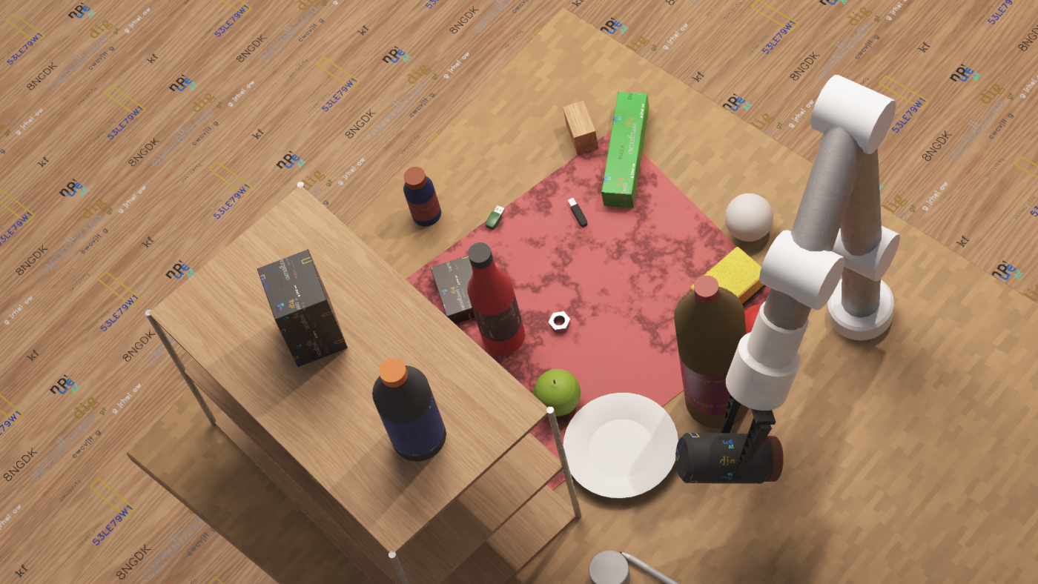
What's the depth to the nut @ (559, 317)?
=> 9.5 ft
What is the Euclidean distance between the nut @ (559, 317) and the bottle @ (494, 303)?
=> 0.5 ft
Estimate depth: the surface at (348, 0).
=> 13.2 ft
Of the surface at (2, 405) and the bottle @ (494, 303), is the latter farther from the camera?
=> No
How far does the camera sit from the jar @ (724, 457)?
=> 8.4 ft
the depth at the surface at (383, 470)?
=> 8.1 ft
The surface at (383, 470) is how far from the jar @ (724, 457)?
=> 1.4 ft
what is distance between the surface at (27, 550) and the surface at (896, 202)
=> 5.3 ft
